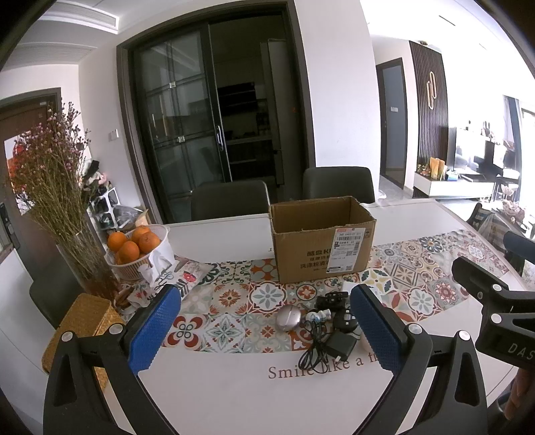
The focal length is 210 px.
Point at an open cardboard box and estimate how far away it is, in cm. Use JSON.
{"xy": [321, 238], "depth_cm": 43.2}
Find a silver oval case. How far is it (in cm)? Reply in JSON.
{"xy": [288, 318], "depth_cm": 38.4}
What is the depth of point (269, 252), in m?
0.632
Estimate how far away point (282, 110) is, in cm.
156.5
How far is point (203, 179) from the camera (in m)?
1.782
